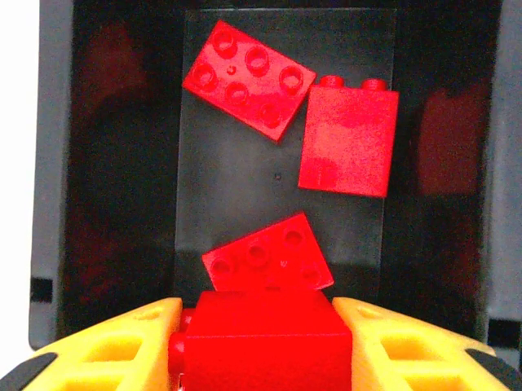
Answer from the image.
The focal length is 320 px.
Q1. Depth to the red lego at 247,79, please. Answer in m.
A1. 0.132 metres

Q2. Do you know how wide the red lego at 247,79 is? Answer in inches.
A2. 1.2 inches

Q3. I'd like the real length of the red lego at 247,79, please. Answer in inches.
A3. 1.8 inches

